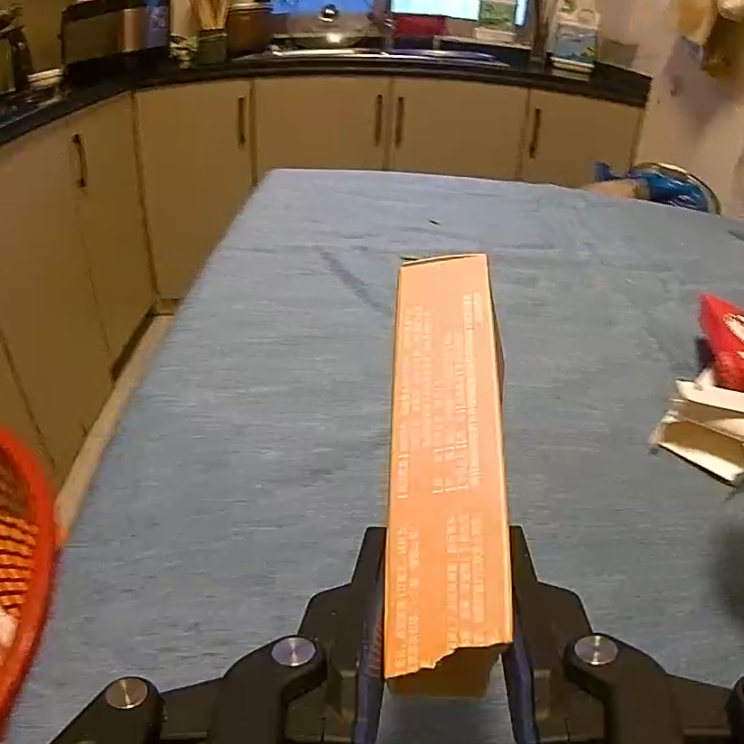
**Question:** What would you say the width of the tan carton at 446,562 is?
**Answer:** Around 2.2 centimetres.

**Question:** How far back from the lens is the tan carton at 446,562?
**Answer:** Around 9.5 centimetres.

